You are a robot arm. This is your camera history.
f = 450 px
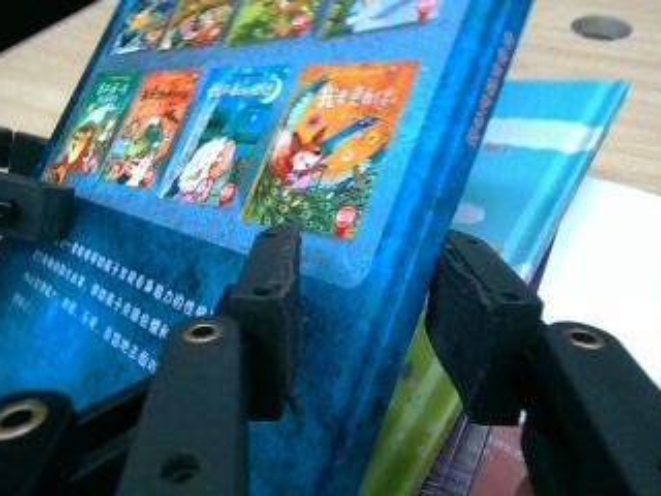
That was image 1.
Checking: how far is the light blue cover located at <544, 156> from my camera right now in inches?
I'd say 7 inches.

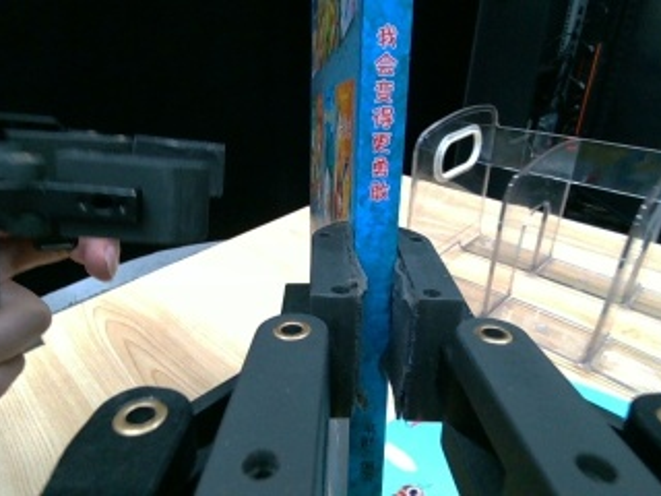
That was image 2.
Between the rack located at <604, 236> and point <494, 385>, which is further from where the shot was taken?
The rack located at <604, 236> is further.

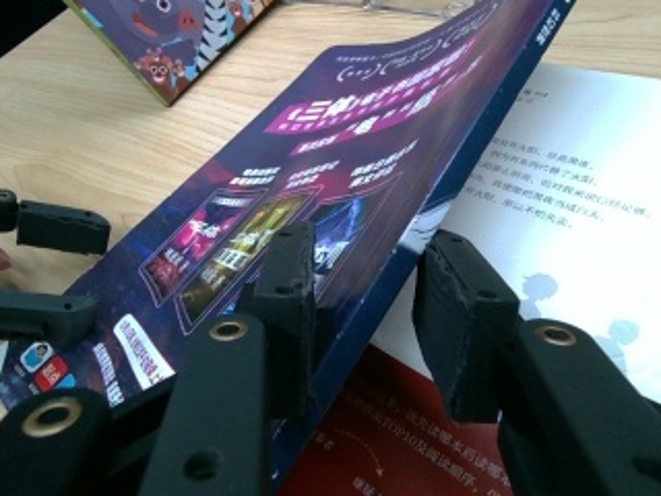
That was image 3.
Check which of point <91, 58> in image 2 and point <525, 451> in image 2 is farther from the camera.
Point <91, 58> in image 2, it's more distant.

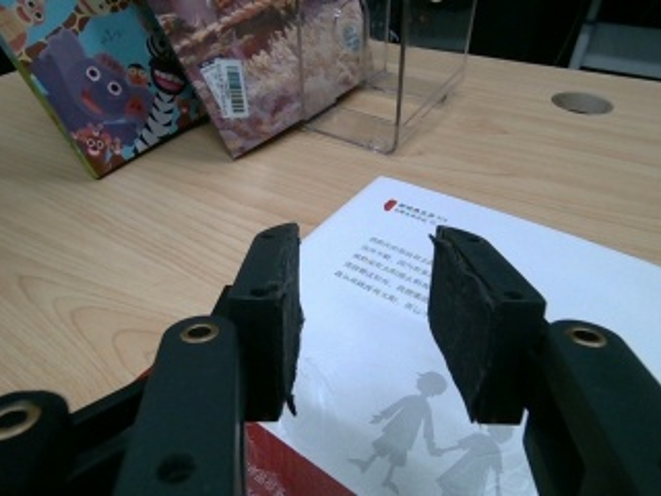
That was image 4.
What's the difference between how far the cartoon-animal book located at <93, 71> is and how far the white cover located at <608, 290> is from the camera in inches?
It's 5 inches farther away.

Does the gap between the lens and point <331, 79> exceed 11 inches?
Yep

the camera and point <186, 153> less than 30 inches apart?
Yep

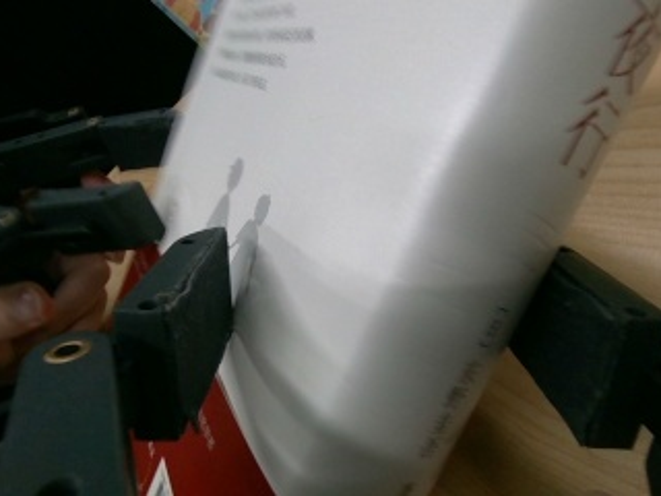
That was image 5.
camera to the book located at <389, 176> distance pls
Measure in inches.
Close to 3 inches.

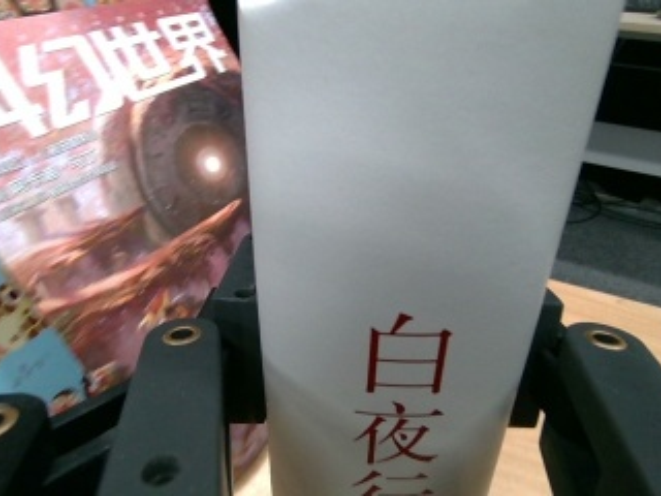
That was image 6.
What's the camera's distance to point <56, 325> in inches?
That's 8 inches.

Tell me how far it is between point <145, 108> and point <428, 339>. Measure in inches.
About 9 inches, straight-line.

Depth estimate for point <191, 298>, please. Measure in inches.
The depth is 10 inches.

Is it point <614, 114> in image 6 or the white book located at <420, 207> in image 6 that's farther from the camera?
Point <614, 114> in image 6 is more distant.

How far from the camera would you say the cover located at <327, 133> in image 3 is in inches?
I'd estimate 8 inches.

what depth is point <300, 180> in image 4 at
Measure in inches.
Point <300, 180> in image 4 sits about 12 inches away.

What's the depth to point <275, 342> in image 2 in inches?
Point <275, 342> in image 2 sits about 3 inches away.

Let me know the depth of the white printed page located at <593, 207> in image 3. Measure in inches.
Looks like 5 inches.

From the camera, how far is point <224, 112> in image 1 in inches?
Depth: 6 inches.

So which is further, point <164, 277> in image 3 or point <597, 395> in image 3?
That would be point <164, 277> in image 3.

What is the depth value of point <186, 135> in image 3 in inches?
Point <186, 135> in image 3 sits about 11 inches away.

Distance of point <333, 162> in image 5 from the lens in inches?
It's about 3 inches away.

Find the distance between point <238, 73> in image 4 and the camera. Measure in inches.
12 inches, roughly.

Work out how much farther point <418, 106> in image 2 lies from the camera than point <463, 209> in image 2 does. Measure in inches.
It's 41 inches farther away.

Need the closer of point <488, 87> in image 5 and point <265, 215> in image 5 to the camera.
Pretty sure it's point <488, 87> in image 5.

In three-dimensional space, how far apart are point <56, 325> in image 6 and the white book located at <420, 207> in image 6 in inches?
Just about 8 inches.

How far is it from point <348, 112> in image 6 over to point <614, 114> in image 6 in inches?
About 73 inches apart.

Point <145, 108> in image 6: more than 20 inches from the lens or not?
Nope

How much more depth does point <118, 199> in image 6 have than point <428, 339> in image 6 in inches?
About 7 inches.

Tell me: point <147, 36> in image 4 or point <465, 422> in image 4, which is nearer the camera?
I'd say point <465, 422> in image 4.

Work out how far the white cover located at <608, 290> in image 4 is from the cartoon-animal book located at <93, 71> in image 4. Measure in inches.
Close to 13 inches.

